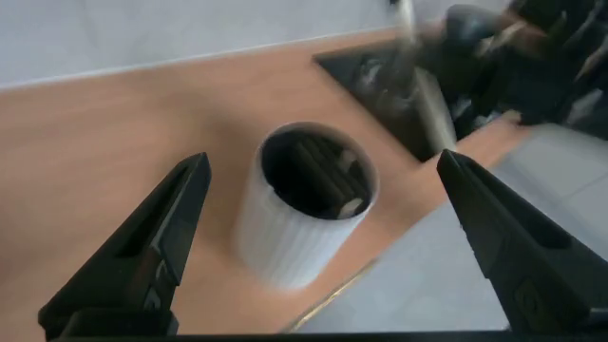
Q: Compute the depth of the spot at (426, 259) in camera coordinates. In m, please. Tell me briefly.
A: About 1.538 meters from the camera.
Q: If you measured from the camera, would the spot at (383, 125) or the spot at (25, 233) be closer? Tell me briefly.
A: The spot at (25, 233), by the look of it.
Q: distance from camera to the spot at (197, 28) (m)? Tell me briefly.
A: Depth: 0.686 meters.
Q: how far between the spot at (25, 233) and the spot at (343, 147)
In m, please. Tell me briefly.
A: About 0.440 meters.
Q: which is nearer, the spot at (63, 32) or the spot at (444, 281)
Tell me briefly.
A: Closer: the spot at (63, 32)
